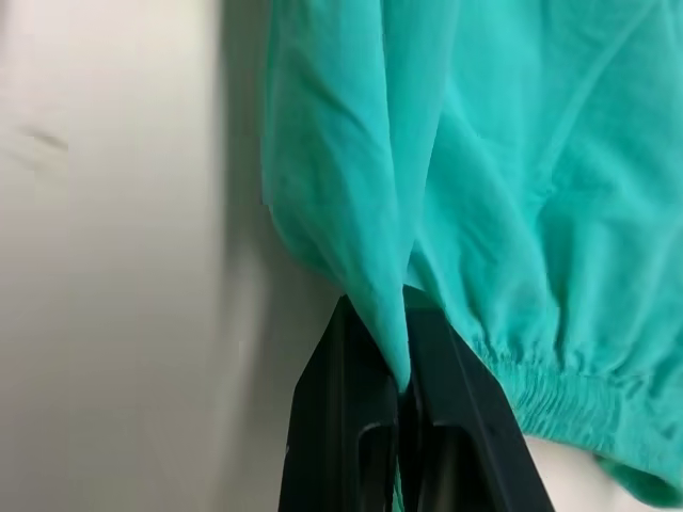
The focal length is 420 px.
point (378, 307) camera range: 6.6 cm
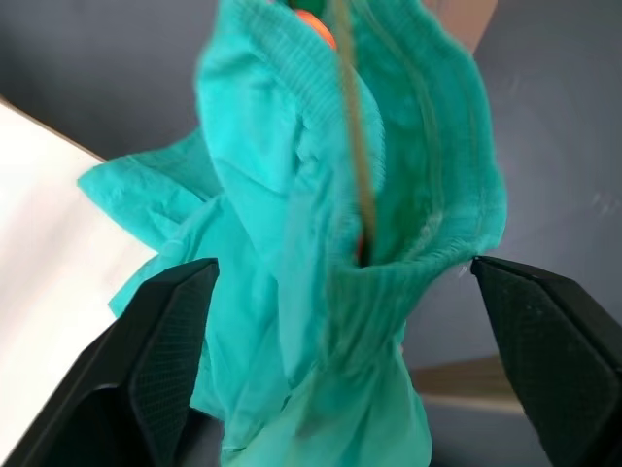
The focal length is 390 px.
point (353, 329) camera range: 8.9 cm
